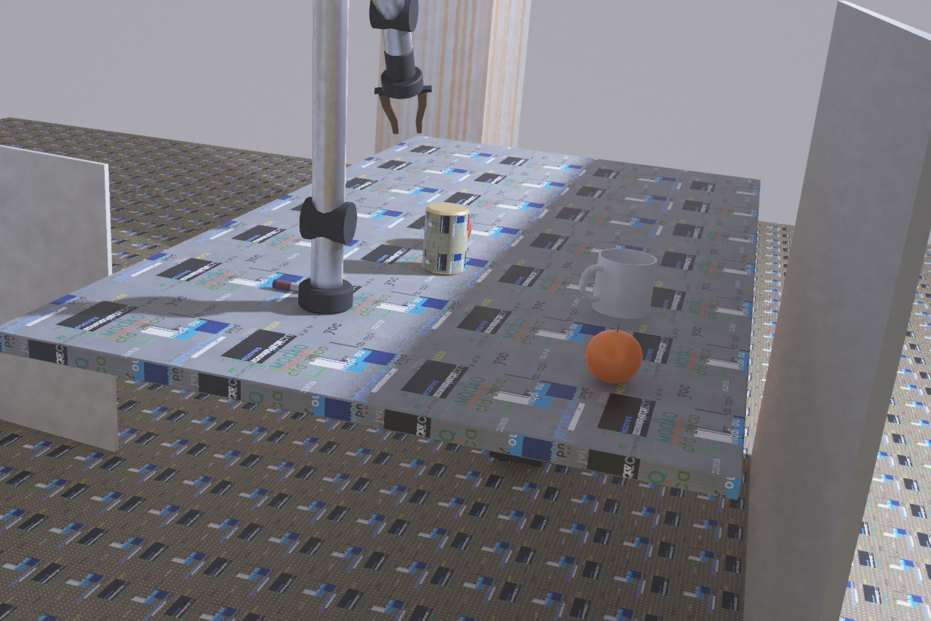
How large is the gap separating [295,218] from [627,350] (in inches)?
35.86

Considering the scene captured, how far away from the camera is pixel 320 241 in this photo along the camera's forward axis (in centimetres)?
150.4

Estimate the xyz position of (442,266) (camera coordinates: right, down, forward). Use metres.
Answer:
(-0.039, -0.074, 1.742)

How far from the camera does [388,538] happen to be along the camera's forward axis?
246.2 centimetres

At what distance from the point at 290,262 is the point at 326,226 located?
0.285 m

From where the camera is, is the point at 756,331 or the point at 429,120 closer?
the point at 429,120

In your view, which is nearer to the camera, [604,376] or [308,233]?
[604,376]

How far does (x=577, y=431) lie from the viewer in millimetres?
1218

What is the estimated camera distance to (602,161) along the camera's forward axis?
2.846 m

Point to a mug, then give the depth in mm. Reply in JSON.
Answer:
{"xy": [621, 283], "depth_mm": 1597}

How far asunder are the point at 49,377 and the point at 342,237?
160.2 centimetres

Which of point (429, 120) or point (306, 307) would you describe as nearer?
point (306, 307)

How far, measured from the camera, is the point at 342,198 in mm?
1491

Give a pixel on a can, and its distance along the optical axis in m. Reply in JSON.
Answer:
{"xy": [445, 238], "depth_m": 1.726}

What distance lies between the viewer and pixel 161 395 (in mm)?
3104

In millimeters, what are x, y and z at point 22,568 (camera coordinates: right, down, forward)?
(-956, 557, 2236)

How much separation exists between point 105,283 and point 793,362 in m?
1.320

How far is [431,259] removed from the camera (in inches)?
68.70

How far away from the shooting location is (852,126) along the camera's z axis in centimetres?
170.6
